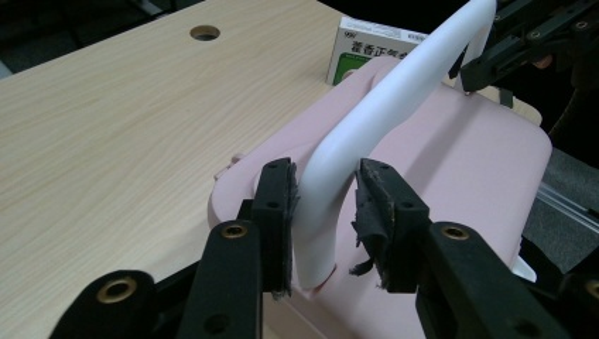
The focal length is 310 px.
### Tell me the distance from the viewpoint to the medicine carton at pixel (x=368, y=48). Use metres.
0.412 metres

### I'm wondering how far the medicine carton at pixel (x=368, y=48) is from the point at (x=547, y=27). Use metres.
0.234 metres

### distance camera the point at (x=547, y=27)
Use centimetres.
20.0 centimetres

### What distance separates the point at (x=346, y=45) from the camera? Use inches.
16.3 inches

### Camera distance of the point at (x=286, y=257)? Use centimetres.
7.9 centimetres

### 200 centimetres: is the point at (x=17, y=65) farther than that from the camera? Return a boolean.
False

